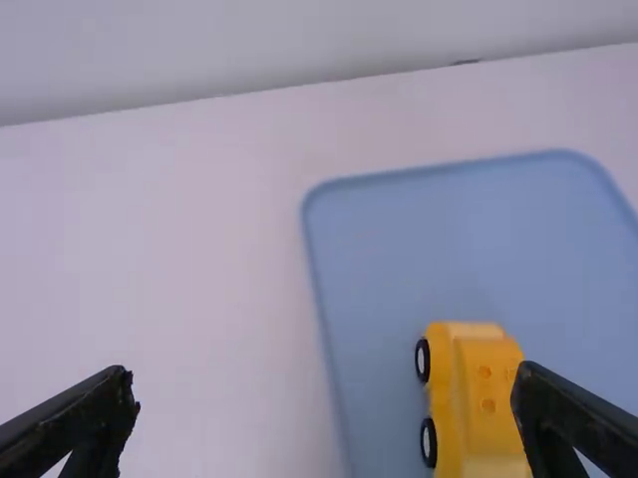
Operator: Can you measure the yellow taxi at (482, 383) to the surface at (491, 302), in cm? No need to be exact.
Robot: 10 cm
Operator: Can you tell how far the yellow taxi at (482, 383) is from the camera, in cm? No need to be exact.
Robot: 20 cm
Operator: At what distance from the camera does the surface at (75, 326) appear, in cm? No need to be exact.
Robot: 29 cm
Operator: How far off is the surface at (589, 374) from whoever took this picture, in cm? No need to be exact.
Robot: 26 cm
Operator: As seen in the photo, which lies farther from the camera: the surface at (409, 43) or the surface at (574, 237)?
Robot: The surface at (409, 43)
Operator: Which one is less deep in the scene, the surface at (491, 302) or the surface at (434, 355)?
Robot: The surface at (434, 355)
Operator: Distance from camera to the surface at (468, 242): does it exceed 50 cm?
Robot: No
